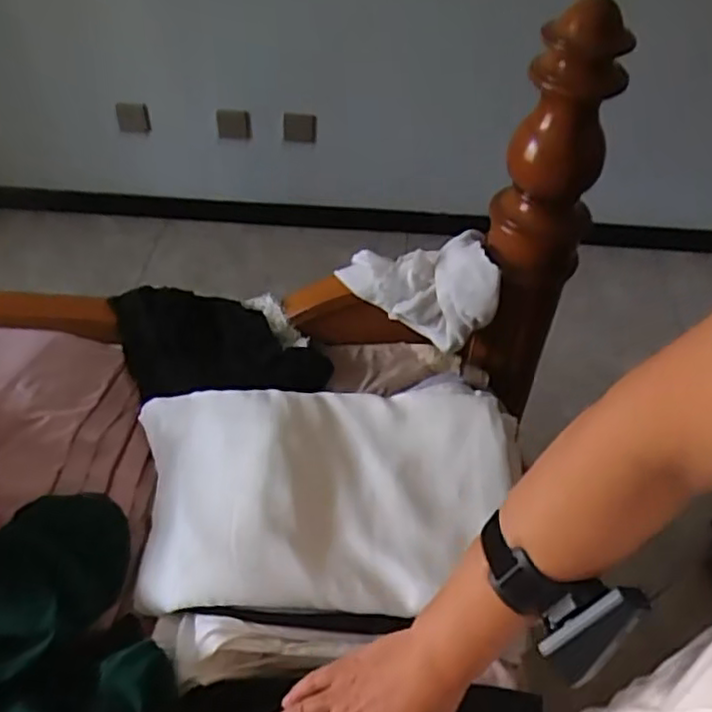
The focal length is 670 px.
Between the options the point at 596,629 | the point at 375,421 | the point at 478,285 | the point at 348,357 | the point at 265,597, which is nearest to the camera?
the point at 596,629

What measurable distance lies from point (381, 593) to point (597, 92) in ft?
1.766

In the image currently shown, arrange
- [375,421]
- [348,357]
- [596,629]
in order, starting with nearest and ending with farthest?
[596,629]
[375,421]
[348,357]

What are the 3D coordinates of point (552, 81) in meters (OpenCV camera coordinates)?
(0.203, -0.283, 0.689)

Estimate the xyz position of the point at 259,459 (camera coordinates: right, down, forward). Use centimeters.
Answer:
(-9.8, 10.6, 68.3)

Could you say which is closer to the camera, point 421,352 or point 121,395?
point 121,395

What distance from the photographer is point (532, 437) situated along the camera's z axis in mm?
1493

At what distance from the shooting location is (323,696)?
50.3 cm

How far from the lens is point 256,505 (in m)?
0.648

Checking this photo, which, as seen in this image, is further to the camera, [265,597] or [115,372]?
[115,372]

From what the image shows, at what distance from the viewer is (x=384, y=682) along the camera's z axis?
0.490 metres

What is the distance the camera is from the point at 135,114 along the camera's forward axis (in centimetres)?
185.7

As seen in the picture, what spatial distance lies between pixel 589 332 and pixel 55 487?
49.60 inches

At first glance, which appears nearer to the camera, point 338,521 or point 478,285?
point 338,521

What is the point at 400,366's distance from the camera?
0.902 m

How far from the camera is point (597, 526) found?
39.2 cm

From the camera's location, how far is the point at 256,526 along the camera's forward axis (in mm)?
638

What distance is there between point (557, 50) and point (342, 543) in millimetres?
534

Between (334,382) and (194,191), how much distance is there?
155.7cm

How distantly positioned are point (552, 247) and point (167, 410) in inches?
18.88

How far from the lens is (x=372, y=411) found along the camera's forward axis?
2.422 feet

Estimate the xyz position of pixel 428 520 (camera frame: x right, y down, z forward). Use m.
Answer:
(0.073, 0.167, 0.680)

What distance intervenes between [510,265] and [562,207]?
0.092 m
